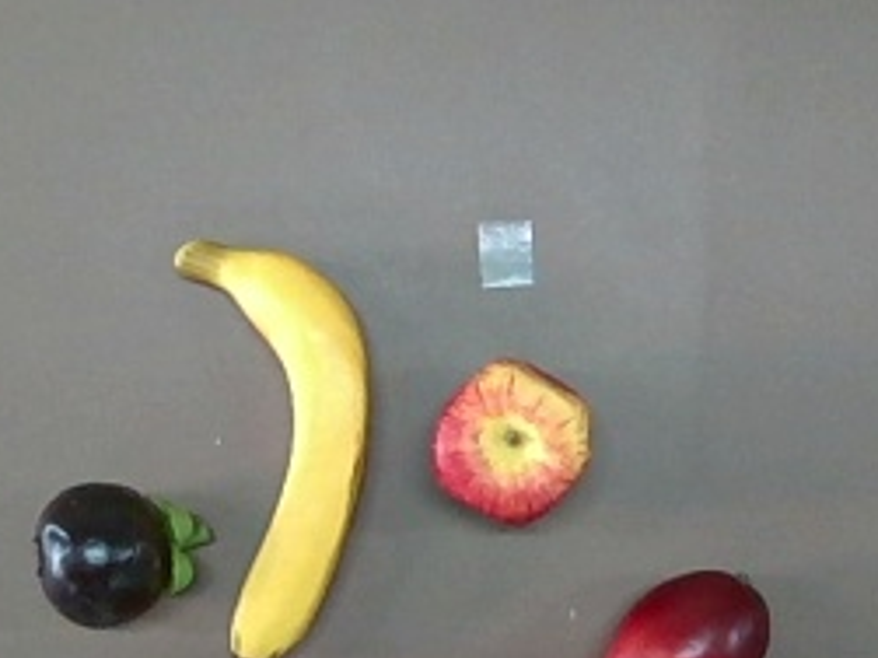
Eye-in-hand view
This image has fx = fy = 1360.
Query: Knock the banana at x=306, y=453 into the apple at x=512, y=442: which way does the apple at x=512, y=442 go on camera, right or left?
A. left B. right
Result: B
Query: If this photo were flipped left-to-right, would the apple at x=512, y=442 be to the right or left of the banana at x=306, y=453?
A. right B. left
Result: B
